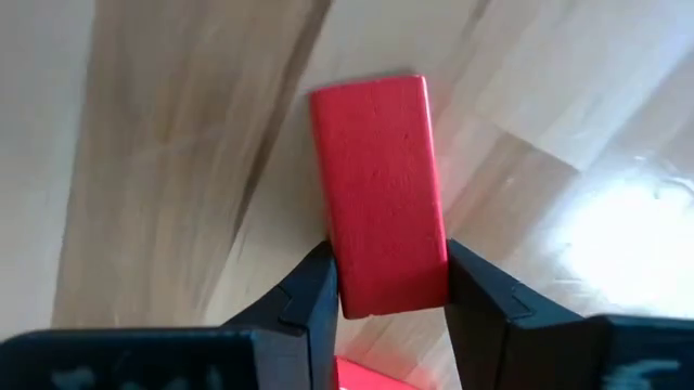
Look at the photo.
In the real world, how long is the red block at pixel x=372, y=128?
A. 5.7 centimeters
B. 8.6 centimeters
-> A.
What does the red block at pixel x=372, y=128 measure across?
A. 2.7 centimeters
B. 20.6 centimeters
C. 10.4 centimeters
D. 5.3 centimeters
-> A.
